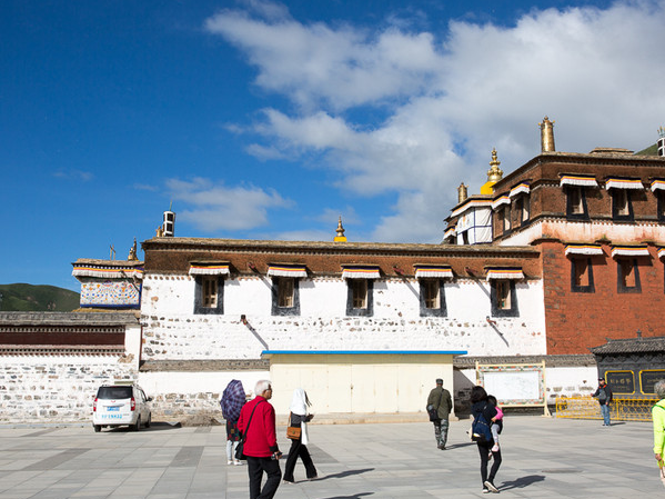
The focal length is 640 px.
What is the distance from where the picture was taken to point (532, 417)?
2551 centimetres

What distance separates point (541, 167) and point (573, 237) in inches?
137

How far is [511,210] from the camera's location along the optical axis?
107 feet

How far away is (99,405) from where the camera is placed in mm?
20165

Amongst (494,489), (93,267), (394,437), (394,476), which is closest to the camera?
(494,489)

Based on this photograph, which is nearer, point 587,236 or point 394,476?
point 394,476

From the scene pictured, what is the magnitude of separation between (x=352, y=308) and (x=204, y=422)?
25.5ft

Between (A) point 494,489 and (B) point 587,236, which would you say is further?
(B) point 587,236

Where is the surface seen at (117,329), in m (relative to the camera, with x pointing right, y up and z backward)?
(-8.52, -3.16, -25.22)

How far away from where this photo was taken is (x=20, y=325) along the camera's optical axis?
24406 mm

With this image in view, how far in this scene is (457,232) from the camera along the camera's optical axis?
39023mm

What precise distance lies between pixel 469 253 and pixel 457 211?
10507 mm

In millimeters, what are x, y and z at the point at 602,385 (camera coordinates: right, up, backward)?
(9148, -4592, -22280)

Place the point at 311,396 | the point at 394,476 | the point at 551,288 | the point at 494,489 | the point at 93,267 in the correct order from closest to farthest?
the point at 494,489, the point at 394,476, the point at 311,396, the point at 551,288, the point at 93,267

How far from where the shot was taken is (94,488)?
1016 centimetres

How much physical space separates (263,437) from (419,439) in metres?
10.4

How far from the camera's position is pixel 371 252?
28.2m

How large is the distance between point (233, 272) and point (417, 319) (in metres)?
8.22

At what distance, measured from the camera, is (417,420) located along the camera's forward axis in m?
24.2

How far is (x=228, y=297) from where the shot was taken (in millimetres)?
26789

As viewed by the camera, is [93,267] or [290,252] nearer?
[290,252]

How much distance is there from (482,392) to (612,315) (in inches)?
836

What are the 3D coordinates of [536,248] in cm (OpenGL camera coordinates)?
(918, 6, -2924)
